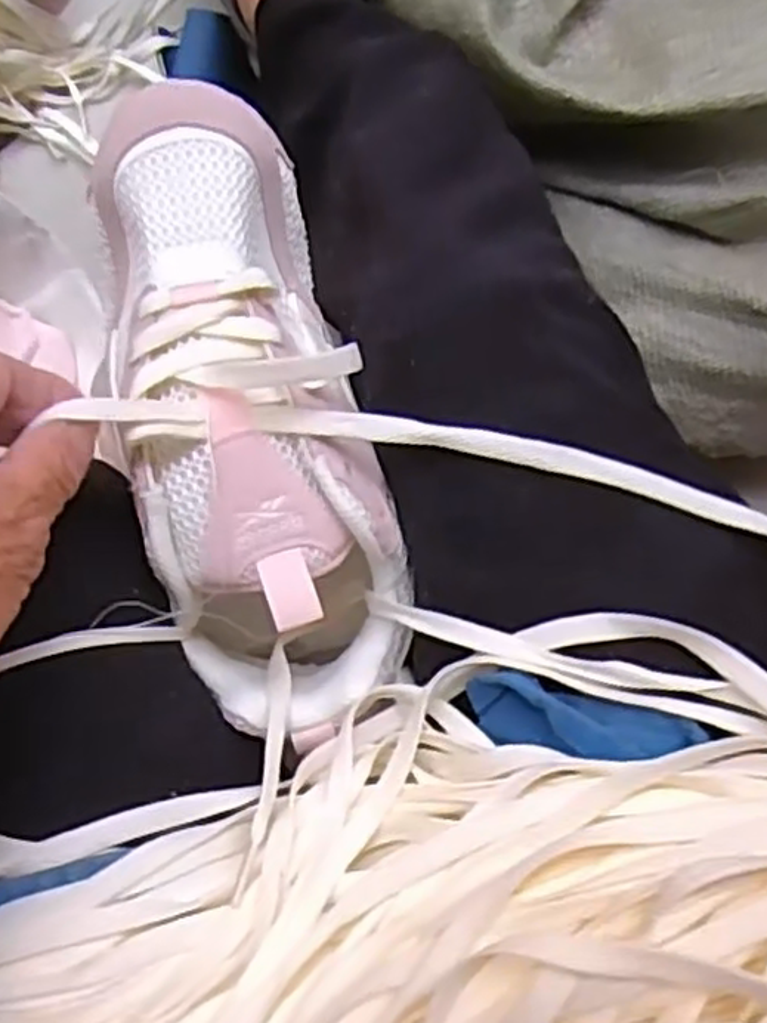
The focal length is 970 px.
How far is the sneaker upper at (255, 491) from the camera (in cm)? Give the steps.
Edges: (141, 89), (332, 733)
Real size ≈ 23.0 cm
Size in pixels = √((332 - 141)² + (733 - 89)²) = 672 px
Depth = focal length × real size / size in pixels = 970 × 23.0 / 672 = 33.2 cm
